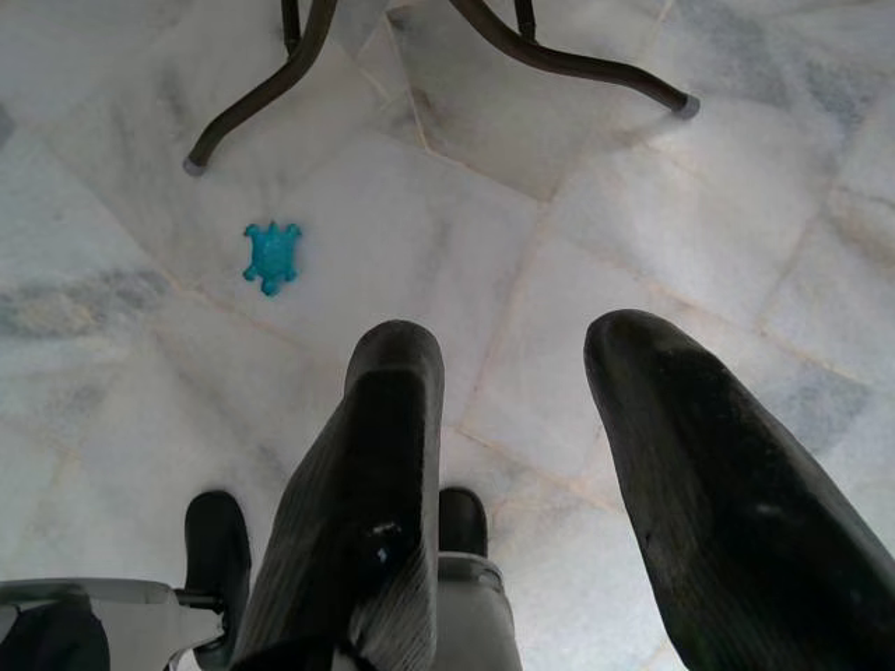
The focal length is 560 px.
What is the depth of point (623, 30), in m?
0.696
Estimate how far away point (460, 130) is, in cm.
68.3
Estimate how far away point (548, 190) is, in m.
0.664
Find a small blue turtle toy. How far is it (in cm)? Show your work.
Pixel: (270, 255)
Edges: (270, 295), (273, 223)
Span in pixels = sqrt((273 - 270)**2 + (295 - 223)**2) = 72 px
Real span ~ 8.7 cm
Distance from the camera = focal length * real span / span in pixels = 560 * 8.7 / 72 = 67.7 cm
